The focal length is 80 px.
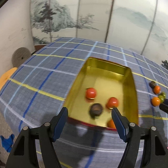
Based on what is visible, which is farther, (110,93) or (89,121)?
(110,93)

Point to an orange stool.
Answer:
(5,80)

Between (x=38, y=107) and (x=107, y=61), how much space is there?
28.2 cm

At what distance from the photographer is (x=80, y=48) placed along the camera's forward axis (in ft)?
1.50

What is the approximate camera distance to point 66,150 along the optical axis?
0.424ft

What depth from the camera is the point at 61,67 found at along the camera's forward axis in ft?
1.04

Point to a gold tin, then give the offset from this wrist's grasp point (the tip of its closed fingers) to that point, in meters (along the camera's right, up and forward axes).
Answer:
(105, 78), offset (0.072, 0.059, 0.155)

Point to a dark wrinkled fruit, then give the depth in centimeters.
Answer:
[95,109], 18.1 centimeters

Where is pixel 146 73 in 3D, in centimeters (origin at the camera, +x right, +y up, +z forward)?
(34.8, 6.3, 34.2)

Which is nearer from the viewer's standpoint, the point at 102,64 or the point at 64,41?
the point at 102,64

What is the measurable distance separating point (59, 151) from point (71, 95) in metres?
0.15

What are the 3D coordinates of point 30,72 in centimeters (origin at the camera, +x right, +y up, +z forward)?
(-23.8, 5.5, 29.5)

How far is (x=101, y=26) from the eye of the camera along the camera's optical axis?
2.421 ft

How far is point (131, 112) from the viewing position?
0.18 metres

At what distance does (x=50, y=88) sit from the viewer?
243mm

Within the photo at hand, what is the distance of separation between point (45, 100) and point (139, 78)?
395 mm

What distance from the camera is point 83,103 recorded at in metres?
0.21

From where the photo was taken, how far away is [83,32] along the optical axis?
94.8cm

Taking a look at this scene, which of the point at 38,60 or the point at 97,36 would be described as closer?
the point at 38,60

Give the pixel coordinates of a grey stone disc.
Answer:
(20, 56)

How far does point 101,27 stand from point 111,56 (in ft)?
2.03
